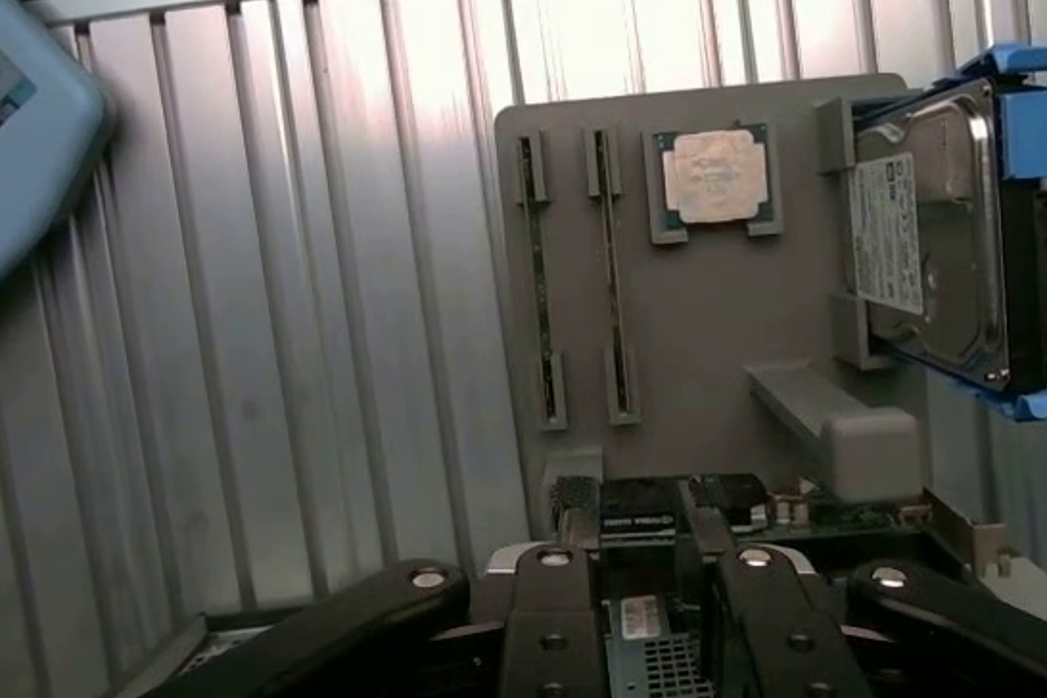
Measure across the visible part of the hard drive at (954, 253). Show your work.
Real span ≈ 10.0 cm
Edge pixels: (945, 90), (962, 379)
Span in the image = sqrt((962 - 945)^2 + (379 - 90)^2) = 289 px
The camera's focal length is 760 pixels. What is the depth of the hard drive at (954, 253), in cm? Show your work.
Depth = focal length * real span / span in the image = 760 * 10.0 / 289 = 26.3 cm
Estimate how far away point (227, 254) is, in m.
0.39
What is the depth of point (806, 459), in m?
0.38
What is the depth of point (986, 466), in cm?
39.3
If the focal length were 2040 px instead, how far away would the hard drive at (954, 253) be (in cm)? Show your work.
Depth = focal length * real span / span in the image = 2040 * 10.0 / 289 = 70.6 cm
